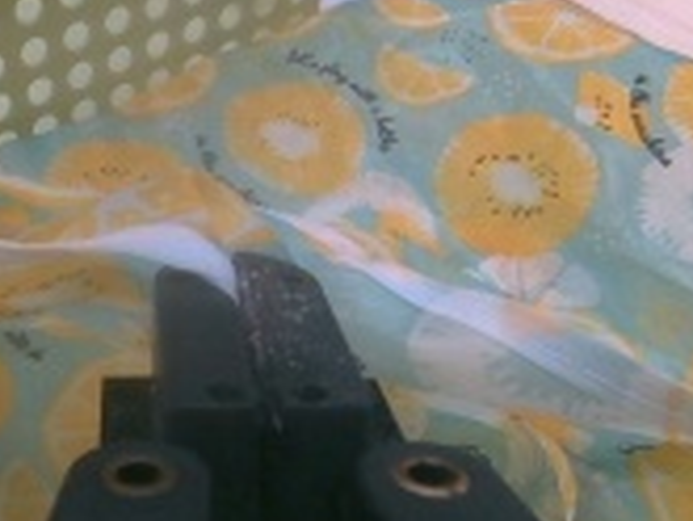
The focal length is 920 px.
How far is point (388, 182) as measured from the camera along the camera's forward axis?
311mm

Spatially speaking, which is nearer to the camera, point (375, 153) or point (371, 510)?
point (371, 510)

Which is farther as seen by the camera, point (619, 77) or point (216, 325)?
point (619, 77)

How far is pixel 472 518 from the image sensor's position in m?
0.068

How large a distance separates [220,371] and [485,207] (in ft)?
0.743

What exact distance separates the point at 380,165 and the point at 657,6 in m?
0.202

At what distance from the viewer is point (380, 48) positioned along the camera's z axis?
1.086 feet

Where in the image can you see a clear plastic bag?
(430, 338)

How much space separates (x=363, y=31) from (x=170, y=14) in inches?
2.90

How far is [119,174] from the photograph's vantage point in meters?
0.285

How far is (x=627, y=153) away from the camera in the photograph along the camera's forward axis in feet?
0.984

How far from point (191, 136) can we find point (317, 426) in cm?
23.6

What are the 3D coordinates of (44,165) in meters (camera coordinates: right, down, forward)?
(-0.096, -0.030, 0.279)

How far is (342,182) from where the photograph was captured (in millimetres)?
307

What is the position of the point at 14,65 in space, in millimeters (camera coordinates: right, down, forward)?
(-100, -60, 265)

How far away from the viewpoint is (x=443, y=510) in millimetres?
68

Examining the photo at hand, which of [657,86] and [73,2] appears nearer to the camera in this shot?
[73,2]

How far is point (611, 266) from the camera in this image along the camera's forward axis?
28.4cm
